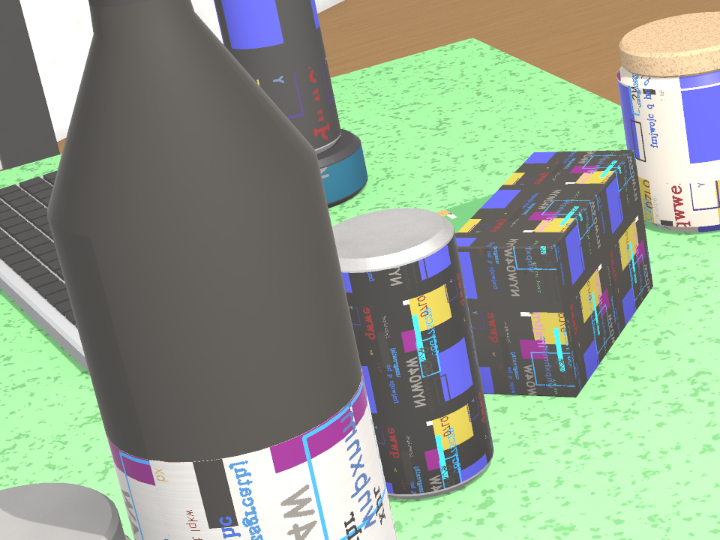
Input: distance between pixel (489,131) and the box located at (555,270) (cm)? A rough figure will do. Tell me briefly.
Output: roughly 45 cm
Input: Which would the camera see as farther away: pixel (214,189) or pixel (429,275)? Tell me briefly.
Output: pixel (429,275)
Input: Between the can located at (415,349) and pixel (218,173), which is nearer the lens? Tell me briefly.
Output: Looks like pixel (218,173).
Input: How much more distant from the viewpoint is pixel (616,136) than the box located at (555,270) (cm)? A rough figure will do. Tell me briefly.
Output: 38 cm.
